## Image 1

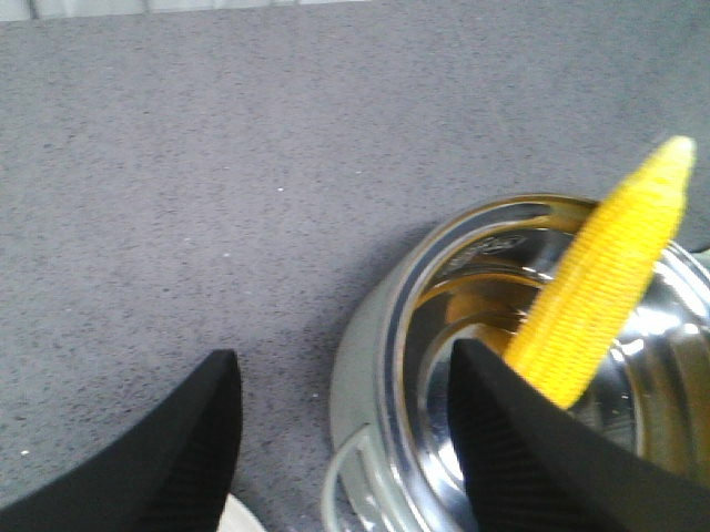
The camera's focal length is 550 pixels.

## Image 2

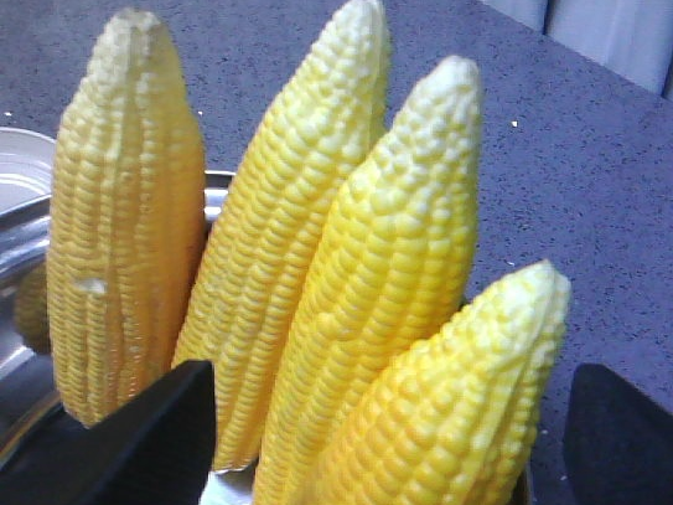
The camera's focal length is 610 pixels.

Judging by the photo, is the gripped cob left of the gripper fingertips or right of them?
left
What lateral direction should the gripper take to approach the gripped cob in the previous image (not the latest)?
right
